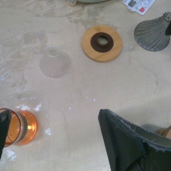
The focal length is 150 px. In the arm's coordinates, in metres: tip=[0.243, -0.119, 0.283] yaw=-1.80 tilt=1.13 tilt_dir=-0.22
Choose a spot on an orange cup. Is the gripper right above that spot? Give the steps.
Orange cup: at (20, 126)
Where the gripper would land: (64, 126)
Gap right in the picture ≈ -0.078 m
Gap up in the picture ≈ -0.005 m
Picture right, in the arm's axes = (cos(yaw), sin(yaw)) = (cos(-1.80), sin(-1.80)) = (-0.227, -0.974)
Picture up, in the arm's axes = (-sin(yaw), cos(yaw)) = (0.974, -0.227)
Move = gap right · picture right + gap up · picture up = -0.078 · (-0.227, -0.974) + (-0.005) · (0.974, -0.227) = (0.013, 0.077) m
Target = tip + move = (0.243, -0.119) + (0.013, 0.077) = (0.256, -0.042) m
Length of the move = √(0.013² + 0.077²) = 0.078 m
Lined up (within 0.02 m)? 0.078 ≥ 0.02, so no
